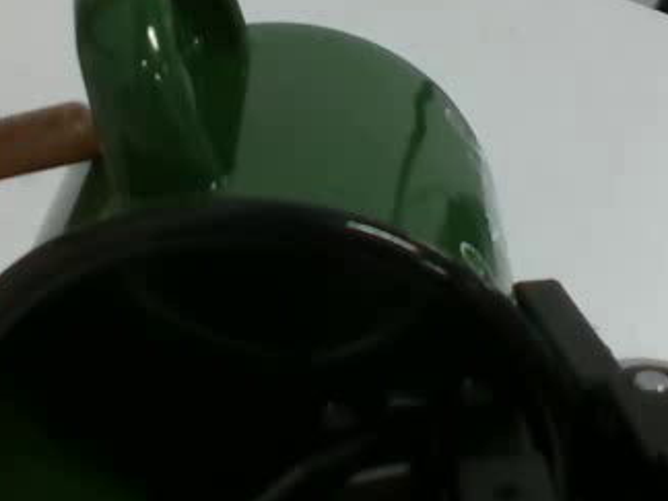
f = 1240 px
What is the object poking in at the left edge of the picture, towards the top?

It is a brown, rounded, stick-like object.

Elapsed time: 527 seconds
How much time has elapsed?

527 seconds

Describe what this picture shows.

A close-up view of a shiny green mug-like vessel with a dark rim and a handle, on a pale surface, with a brown stick-like object at the left and black parts at the right.

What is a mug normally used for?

Holding drinks

Which lies at a shorter distance from the camera: the surface at column 19, row 17 or the surface at column 36, row 192? Return JSON.

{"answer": "surface at column 36, row 192"}

depth check: the green mug seen at column 353, row 155 vs the surface at column 586, row 252, which is farther
Return JSON.

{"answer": "surface at column 586, row 252"}

